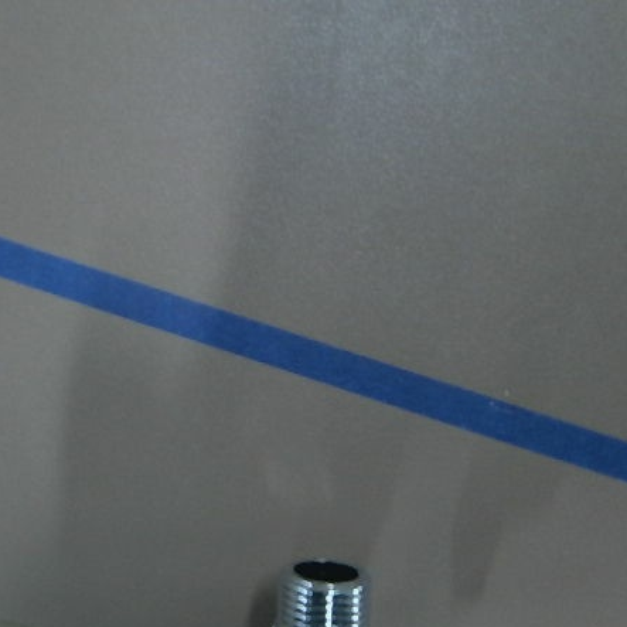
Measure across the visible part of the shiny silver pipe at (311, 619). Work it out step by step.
Physical size ≈ 1.9 cm
Edge pixels: (275, 619), (366, 621)
Size in the image = √((366 − 275)² + (621 − 619)²) = 91 px
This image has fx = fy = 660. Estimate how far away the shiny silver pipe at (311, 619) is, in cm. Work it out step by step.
Depth = focal length × physical size / size in the image = 660 × 1.9 / 91 = 13.8 cm
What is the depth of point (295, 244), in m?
0.17
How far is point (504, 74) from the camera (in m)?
0.17
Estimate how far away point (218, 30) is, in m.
0.17
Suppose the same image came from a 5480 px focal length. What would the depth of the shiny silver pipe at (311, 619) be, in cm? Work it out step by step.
Depth = focal length × physical size / size in the image = 5480 × 1.9 / 91 = 114.4 cm
